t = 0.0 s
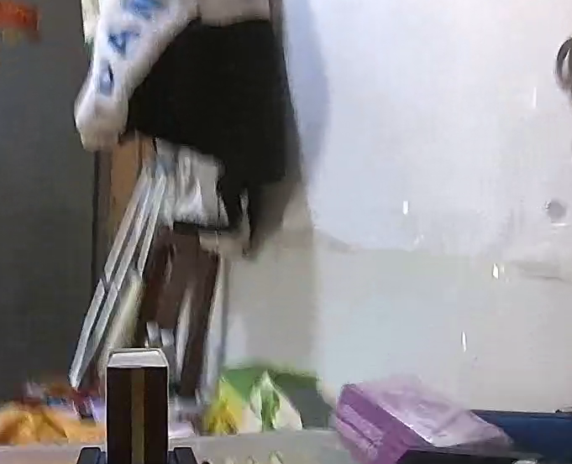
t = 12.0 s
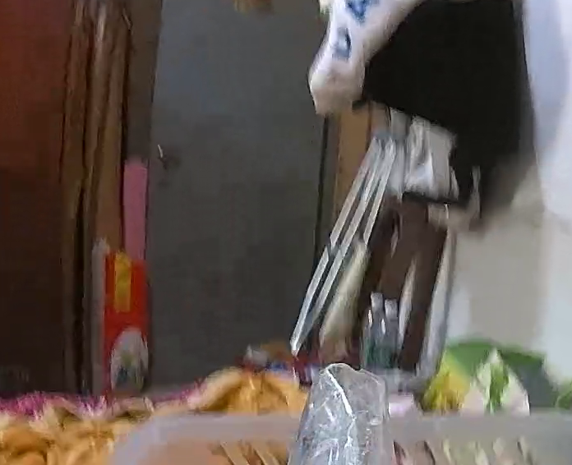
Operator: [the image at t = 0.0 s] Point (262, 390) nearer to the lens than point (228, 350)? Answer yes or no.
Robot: yes
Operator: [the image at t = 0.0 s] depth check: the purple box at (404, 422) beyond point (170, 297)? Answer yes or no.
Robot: no
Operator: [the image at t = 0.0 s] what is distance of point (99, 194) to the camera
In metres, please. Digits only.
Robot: 2.64
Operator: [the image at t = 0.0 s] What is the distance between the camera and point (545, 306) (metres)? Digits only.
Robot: 0.84
